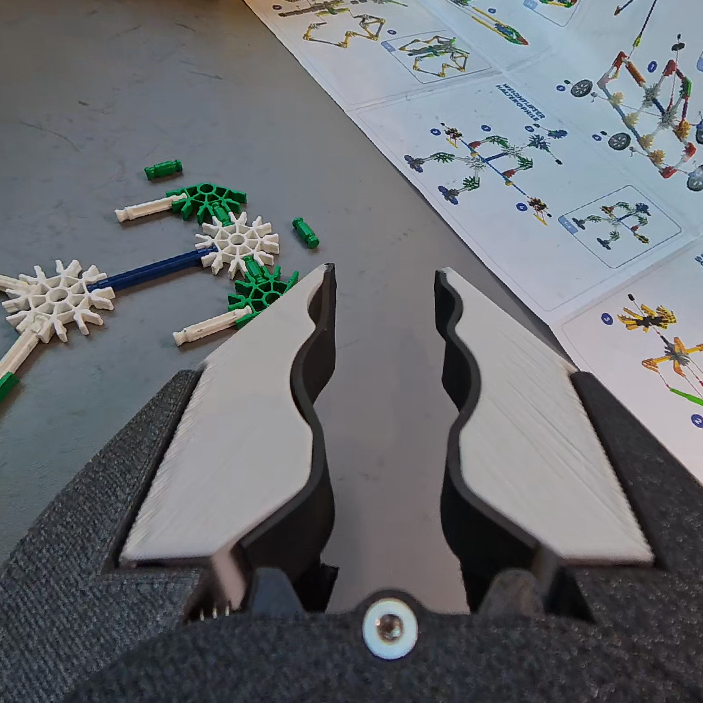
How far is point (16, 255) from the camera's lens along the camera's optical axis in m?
0.217

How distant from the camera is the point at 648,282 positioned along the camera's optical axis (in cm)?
25.1

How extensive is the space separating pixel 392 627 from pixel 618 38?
0.413 meters

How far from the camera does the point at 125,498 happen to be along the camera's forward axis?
0.245ft

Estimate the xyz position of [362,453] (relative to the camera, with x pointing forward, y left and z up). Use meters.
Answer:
(0.189, -0.006, -0.039)

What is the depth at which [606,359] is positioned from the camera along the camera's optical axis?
0.223m

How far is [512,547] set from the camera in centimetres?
6.6

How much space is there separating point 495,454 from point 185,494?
0.048 metres

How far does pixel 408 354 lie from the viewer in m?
0.213

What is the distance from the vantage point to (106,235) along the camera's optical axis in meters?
0.228

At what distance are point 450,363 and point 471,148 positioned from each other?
0.781ft

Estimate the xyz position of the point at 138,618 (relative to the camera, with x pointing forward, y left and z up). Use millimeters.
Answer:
(61, 25, -31)

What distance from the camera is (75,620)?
61mm

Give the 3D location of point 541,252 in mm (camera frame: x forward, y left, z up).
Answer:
(255, -108, 56)

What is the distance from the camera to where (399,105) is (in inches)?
12.10
